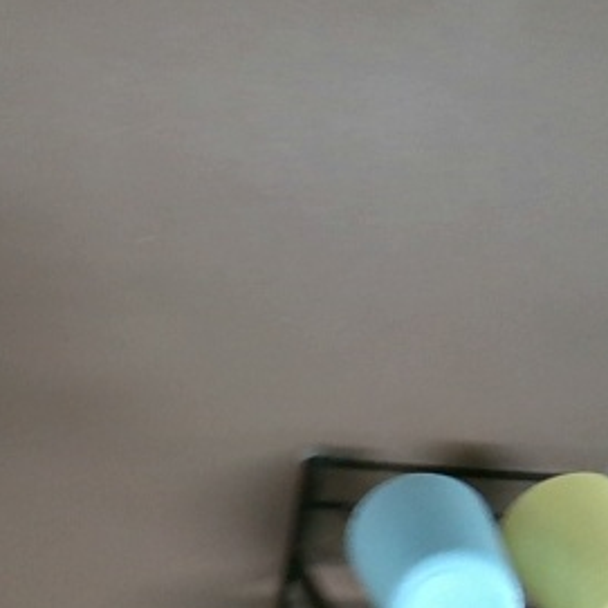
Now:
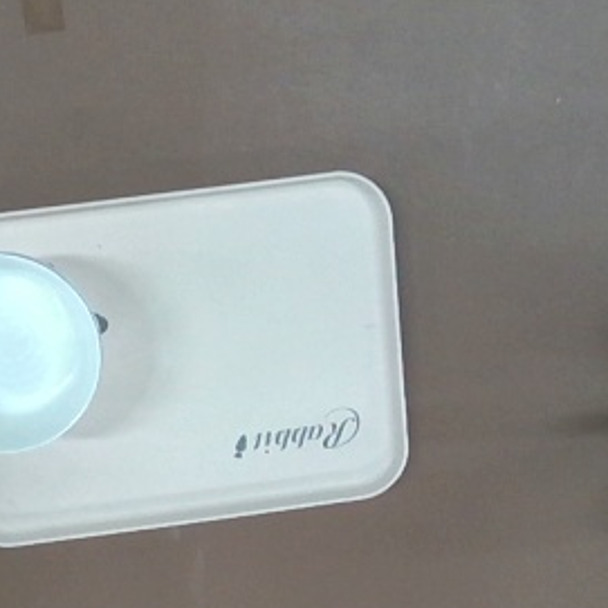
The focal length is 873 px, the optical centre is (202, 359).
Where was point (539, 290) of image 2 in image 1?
[111, 450]
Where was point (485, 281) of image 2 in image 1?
[46, 433]
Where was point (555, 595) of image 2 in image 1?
out of view
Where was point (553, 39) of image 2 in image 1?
[146, 164]
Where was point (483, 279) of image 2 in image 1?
[44, 430]
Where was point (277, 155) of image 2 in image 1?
out of view
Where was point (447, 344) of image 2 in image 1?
out of view
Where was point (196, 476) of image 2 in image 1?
out of view
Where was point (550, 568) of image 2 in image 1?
out of view
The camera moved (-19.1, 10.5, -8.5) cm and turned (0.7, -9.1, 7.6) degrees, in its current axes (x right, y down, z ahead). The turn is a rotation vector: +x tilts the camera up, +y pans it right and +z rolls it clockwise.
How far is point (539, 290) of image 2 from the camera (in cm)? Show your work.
Match in image 1: (111, 450)
Lens distortion: small
Without the rotation = (111, 450) rotated by (-0.7, 9.1, -7.6) degrees = (263, 463)
Parallax in x = 263 − 539 = -276 px
Pixels from centre = 263 − 202 = 61 px
Depth = (focal length × move right − pixels from centre × move ahead) ÷ parallax = (873 × (-19.1) − 61 × (-8.5)) ÷ (-276) = (-16674.3 − (-518.5)) ÷ (-276) = -16155.8 ÷ (-276) = 58.5 cm
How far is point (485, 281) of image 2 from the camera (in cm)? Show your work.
Match in image 1: (46, 433)
Lens distortion: small
Without the rotation = (46, 433) rotated by (-0.7, 9.1, -7.6) degrees = (197, 453)
Parallax in x = 197 − 485 = -288 px
Pixels from centre = 197 − 202 = -5 px
Depth = (focal length × move right − pixels from centre × move ahead) ÷ parallax = (873 × (-19.1) − (-5) × (-8.5)) ÷ (-288) = (-16674.3 − 42.5) ÷ (-288) = -16716.8 ÷ (-288) = 58.0 cm
